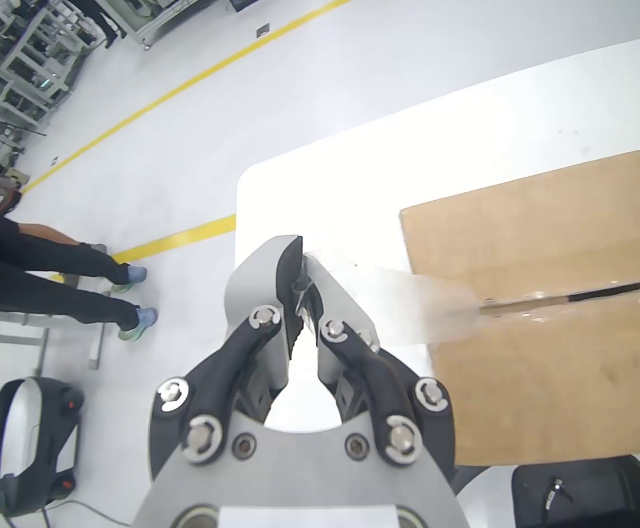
Point (x=308, y=1) or point (x=154, y=342): which one is farther away from the camera?
Point (x=308, y=1)
What's the depth to point (x=190, y=81)?
2.03 m
For this image, determine the depth of point (x=18, y=208).
2.65 m
Which would the camera see as farther away: point (x=28, y=277) or point (x=34, y=399)?
Point (x=34, y=399)
how far away is point (x=75, y=428) from the camera in this shot
1.33 m
Distance of point (x=28, y=277) relative to point (x=154, y=342)?
0.65 m
Q: distance between point (x=75, y=428) and point (x=190, y=81)?
2.55 m
